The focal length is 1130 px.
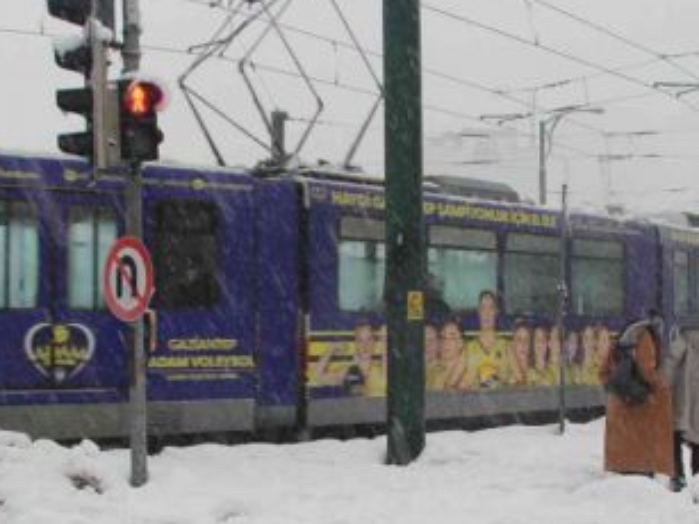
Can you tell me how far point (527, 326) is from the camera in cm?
1559

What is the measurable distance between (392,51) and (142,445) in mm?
4587

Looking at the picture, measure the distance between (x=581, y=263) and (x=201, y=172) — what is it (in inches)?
270

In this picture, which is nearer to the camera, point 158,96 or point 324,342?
point 158,96

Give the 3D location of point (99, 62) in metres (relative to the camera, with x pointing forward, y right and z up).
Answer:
(8.35, -1.83, 1.45)

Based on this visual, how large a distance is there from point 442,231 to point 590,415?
4.67 m

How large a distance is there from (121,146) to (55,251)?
9.98ft

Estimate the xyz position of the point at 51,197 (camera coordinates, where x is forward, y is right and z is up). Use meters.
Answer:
(11.08, -2.92, 0.63)

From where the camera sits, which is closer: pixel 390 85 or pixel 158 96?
pixel 158 96

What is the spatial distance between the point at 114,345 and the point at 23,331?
0.95 metres

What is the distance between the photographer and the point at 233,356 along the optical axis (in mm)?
12179

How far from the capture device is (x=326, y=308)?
42.8 ft

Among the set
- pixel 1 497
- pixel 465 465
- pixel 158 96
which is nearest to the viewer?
pixel 1 497

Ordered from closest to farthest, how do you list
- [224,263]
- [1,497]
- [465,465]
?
[1,497] → [465,465] → [224,263]

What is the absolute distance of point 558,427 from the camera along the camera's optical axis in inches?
549

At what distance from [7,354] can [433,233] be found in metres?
5.84

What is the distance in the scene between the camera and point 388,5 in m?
10.8

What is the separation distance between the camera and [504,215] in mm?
15445

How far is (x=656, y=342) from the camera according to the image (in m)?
9.55

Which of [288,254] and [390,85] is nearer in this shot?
[390,85]

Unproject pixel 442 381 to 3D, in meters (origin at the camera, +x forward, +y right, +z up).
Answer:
(14.38, 1.19, -1.52)

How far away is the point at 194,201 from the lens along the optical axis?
1210cm

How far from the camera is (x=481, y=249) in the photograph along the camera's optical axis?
15023mm
